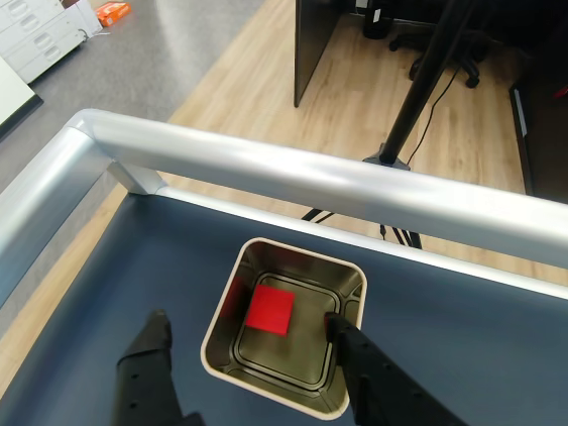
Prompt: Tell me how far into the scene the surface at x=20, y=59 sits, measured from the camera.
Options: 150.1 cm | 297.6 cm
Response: 150.1 cm

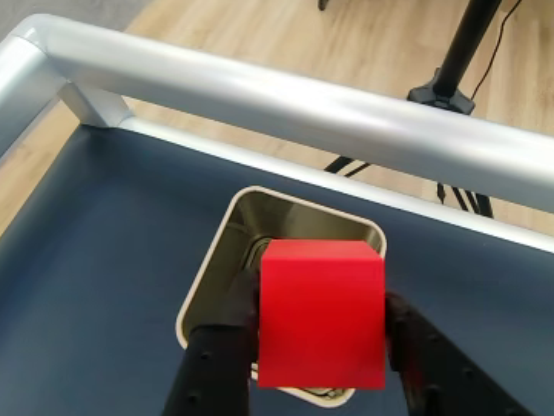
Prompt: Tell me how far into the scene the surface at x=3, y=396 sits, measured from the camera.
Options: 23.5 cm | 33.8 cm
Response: 23.5 cm

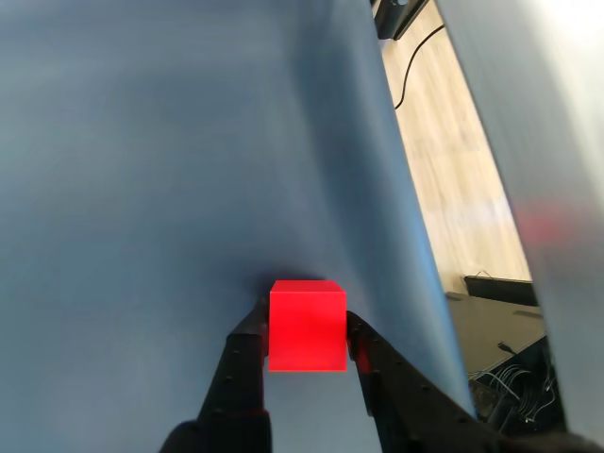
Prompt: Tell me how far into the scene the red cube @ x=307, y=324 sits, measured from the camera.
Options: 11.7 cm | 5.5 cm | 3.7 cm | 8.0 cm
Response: 11.7 cm

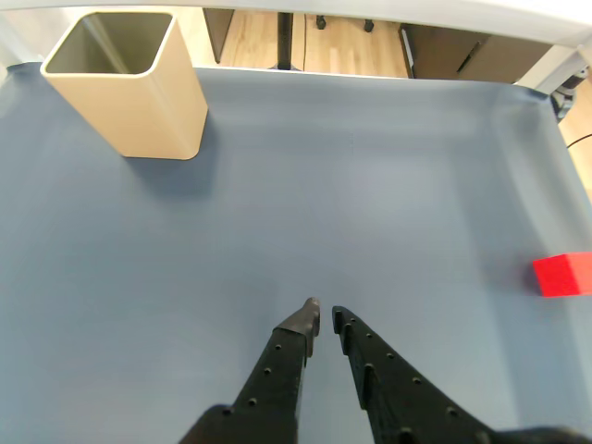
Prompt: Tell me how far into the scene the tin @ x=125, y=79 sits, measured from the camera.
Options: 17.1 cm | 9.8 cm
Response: 17.1 cm

